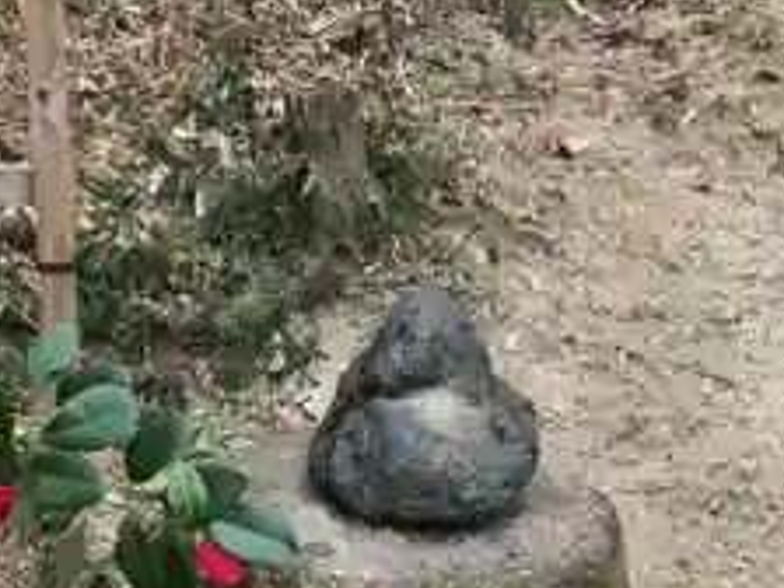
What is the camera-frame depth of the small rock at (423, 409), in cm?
243.8
